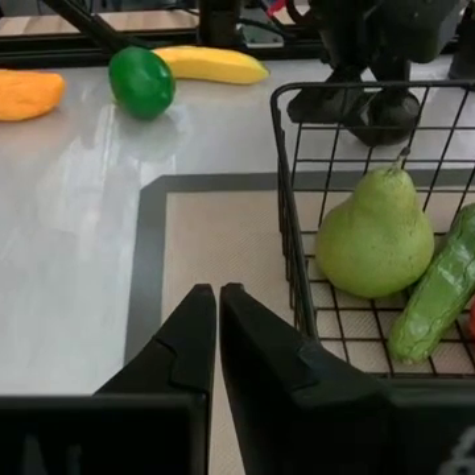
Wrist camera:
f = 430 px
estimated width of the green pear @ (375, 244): 8 cm
